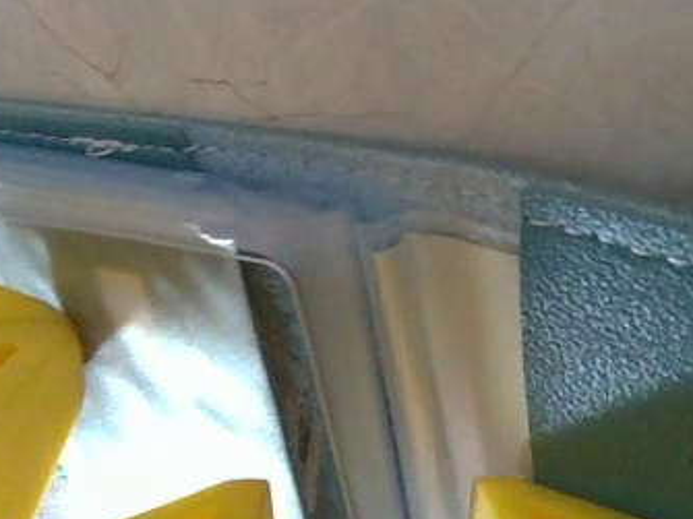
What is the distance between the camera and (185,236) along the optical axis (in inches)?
3.86

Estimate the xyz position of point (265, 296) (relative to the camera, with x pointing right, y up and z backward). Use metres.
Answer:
(-0.009, -0.004, -0.095)

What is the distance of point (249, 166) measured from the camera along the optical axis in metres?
0.091

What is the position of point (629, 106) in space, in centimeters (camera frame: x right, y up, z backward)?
(2.3, 1.3, -6.5)

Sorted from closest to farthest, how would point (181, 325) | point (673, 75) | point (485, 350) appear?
point (673, 75) → point (485, 350) → point (181, 325)

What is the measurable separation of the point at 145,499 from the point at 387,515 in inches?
1.88

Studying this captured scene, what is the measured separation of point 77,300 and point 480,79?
0.070m

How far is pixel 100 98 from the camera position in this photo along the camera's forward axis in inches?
4.02

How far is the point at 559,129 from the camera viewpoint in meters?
0.070

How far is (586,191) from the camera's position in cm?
7.1

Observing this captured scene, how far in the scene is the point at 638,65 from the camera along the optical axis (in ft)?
0.208

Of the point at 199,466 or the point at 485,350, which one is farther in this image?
the point at 199,466

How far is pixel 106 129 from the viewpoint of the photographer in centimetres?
10.1

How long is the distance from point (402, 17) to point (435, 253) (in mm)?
24

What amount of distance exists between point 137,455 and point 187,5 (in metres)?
0.072

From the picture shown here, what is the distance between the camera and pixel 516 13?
0.218 ft

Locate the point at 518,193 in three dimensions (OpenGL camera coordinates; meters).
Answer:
(0.016, 0.006, -0.074)

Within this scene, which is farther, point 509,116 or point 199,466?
point 199,466

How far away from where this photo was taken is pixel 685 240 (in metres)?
0.067

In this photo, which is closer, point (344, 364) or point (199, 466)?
point (344, 364)

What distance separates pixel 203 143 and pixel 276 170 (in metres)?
0.010

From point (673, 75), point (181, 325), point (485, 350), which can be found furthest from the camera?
point (181, 325)

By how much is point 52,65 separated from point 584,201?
2.76 inches
